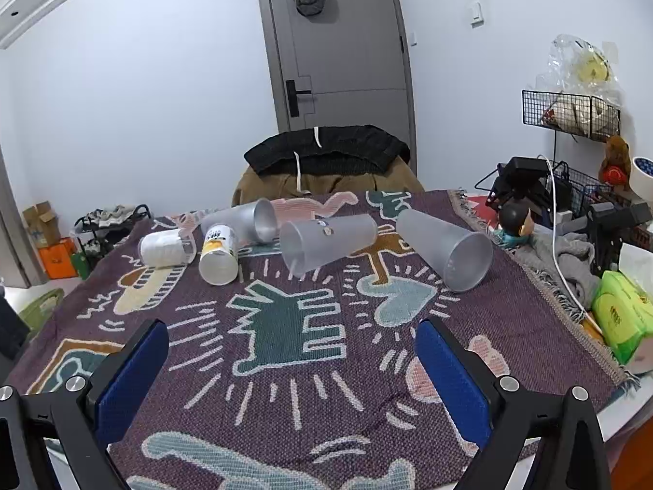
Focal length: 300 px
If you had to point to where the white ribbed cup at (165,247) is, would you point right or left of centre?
left
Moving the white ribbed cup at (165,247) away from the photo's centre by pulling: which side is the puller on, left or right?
left
